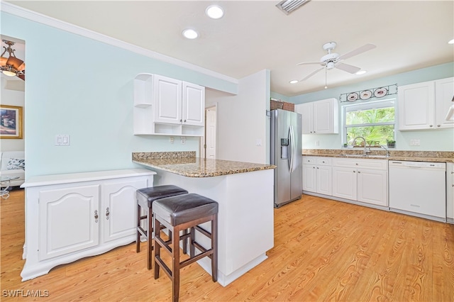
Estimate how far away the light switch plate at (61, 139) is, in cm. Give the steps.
Edge pixels: (55, 140), (69, 140)
True span ≈ 15.8 cm
Span in the image = 69 − 55 = 14 px
Focal length ≈ 190 px
Distance from the camera = focal length × true span ÷ span in the image = 190 × 15.8 ÷ 14 = 214.4 cm
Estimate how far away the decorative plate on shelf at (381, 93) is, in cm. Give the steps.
Edge pixels: (373, 92), (387, 92)
True span ≈ 27.2 cm
Span in the image = 387 − 373 = 14 px
Distance from the camera = focal length × true span ÷ span in the image = 190 × 27.2 ÷ 14 = 369.1 cm
